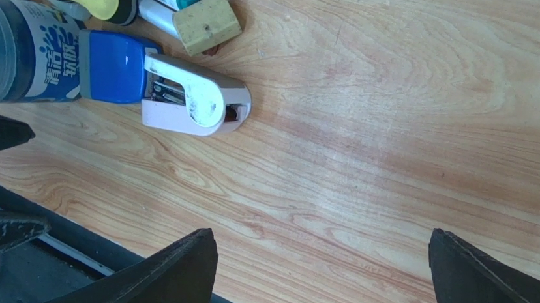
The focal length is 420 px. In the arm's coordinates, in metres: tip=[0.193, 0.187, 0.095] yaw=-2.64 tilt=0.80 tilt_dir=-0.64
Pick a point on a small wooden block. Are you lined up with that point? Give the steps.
Small wooden block: pixel (207, 24)
Going straight down, the gripper lands at: (383, 200)
Gap right in the image ≈ -0.093 m
Gap up in the image ≈ 0.093 m
Image right, in the arm's axes = (cos(yaw), sin(yaw)) = (cos(-2.64), sin(-2.64)) = (-0.877, -0.481)
Image up, in the arm's axes = (-sin(yaw), cos(yaw)) = (0.481, -0.877)
Move = gap right × image right + gap up × image up = -0.093 × (-0.877, -0.481) + 0.093 × (0.481, -0.877) = (0.126, -0.037) m
Goal = tip + move = (0.193, 0.187) + (0.126, -0.037) = (0.319, 0.150) m
Distance to move = √(0.126² + (-0.037)²) = 0.131 m
Lined up (within 0.02 m)? 0.131 ≥ 0.02, so no
